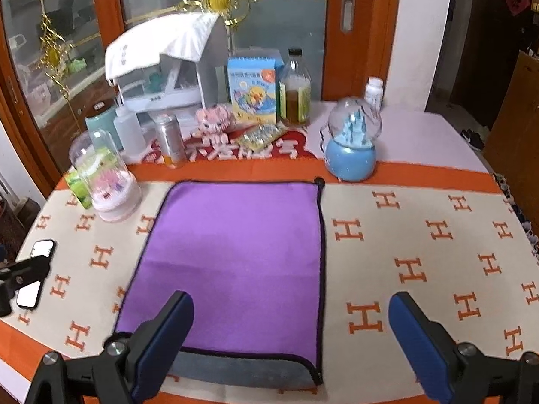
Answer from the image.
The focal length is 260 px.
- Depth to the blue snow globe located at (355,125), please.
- roughly 0.437m
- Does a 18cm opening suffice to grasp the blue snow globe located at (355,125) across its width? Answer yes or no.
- yes
